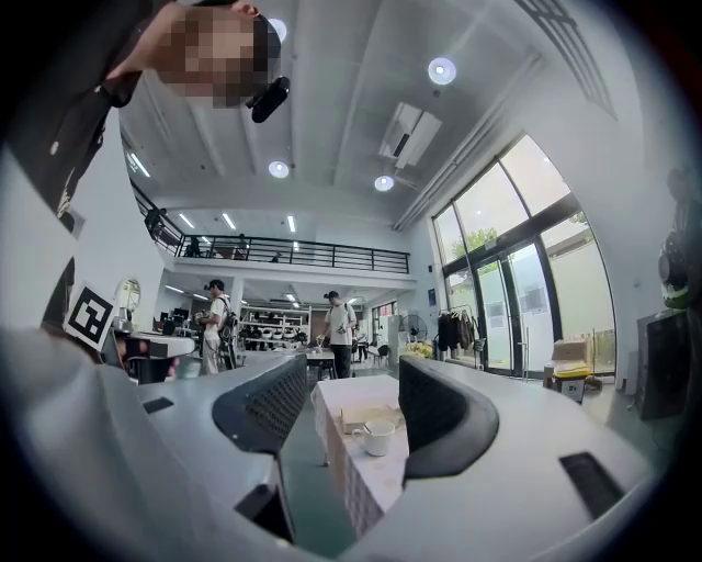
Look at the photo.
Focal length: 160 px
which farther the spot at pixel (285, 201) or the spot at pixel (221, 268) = the spot at pixel (285, 201)
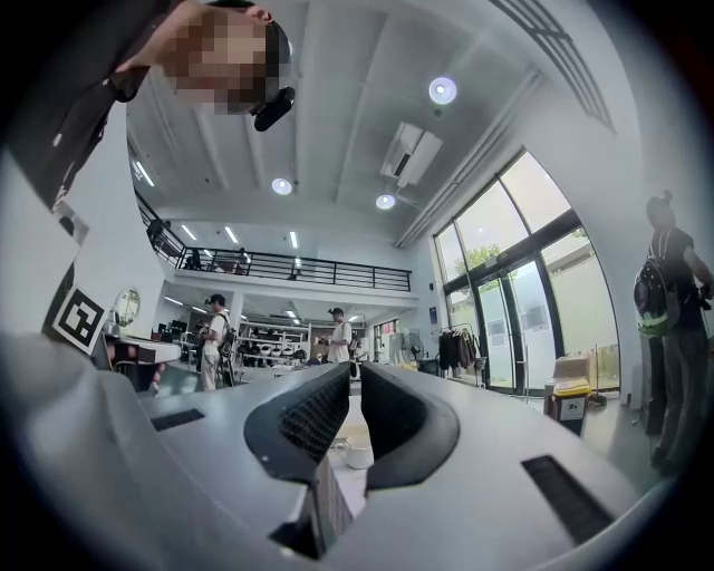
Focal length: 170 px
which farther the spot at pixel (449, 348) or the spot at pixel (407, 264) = the spot at pixel (407, 264)
